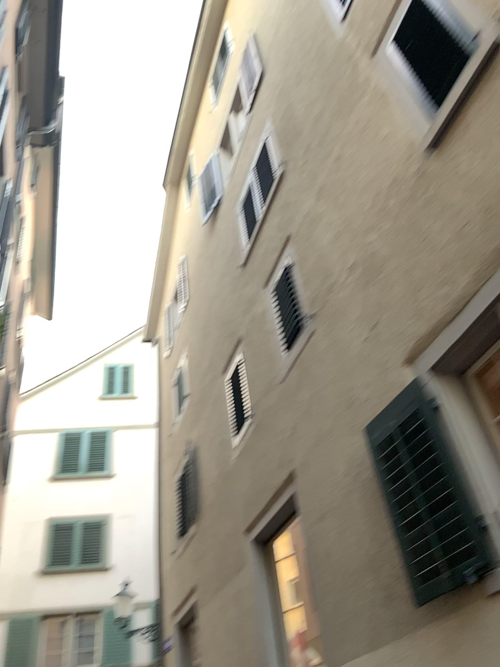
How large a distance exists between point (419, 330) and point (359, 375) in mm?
849

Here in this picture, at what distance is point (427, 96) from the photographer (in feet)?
14.9

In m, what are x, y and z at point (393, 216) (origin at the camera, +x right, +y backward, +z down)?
(1.21, -4.75, -0.98)

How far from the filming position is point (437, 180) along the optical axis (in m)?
4.25

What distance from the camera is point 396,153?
15.9 ft

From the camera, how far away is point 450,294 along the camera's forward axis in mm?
3986

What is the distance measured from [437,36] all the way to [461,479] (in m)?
3.37

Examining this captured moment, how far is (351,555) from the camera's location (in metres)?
4.81

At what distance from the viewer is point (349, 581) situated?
15.9 ft

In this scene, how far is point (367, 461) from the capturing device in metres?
4.71

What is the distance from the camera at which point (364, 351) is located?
16.1 ft

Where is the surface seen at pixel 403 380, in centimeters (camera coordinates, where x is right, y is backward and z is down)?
(119, -438, 38)

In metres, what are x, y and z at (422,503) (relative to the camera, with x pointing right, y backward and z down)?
(1.18, -3.87, 1.18)

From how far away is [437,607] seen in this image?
374 cm
